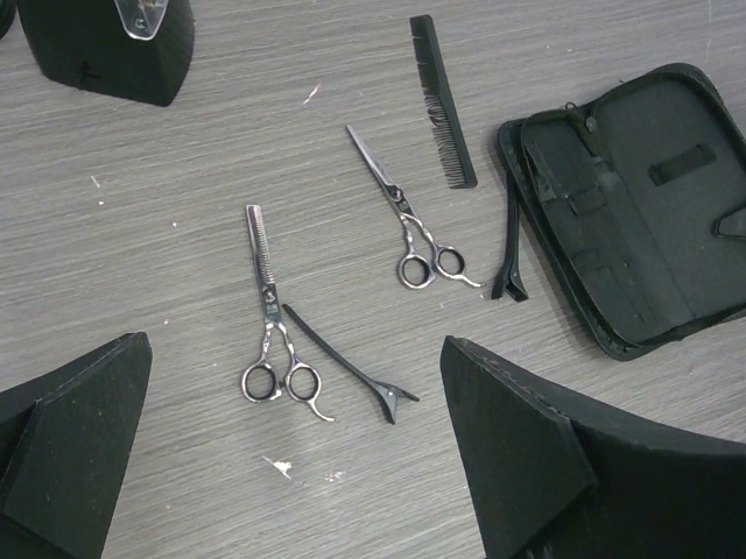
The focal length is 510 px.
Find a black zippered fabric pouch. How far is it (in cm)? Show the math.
Pixel: (634, 168)
Endpoints: (605, 94), (699, 330)
Apparent size = √((699 - 605)² + (330 - 94)²) = 254 px
True size ≈ 21.5 cm
Distance = focal length × true size / apparent size = 510 × 21.5 / 254 = 43.2 cm
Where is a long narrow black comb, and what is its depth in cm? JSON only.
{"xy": [449, 136], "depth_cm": 42.4}
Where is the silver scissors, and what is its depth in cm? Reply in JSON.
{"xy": [431, 264], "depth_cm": 39.1}
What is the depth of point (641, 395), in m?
0.389
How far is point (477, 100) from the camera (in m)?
0.439
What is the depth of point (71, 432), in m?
0.099
